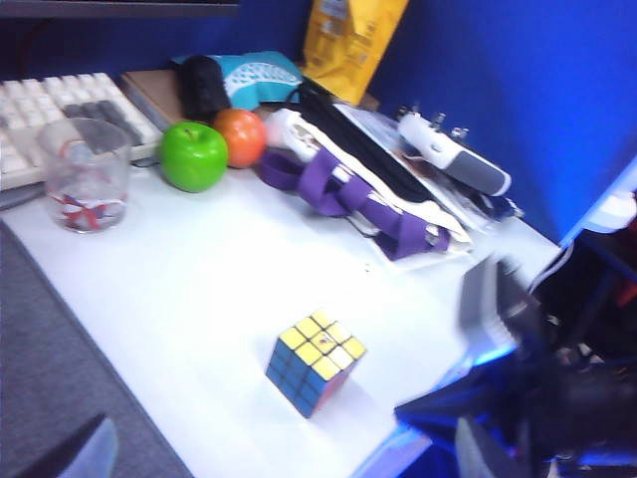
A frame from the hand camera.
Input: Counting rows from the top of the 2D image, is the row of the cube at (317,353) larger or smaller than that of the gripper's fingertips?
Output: smaller
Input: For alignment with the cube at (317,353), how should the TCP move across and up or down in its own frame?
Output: 0.1 cm to the left and 17.9 cm down
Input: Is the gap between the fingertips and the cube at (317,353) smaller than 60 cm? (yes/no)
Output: yes
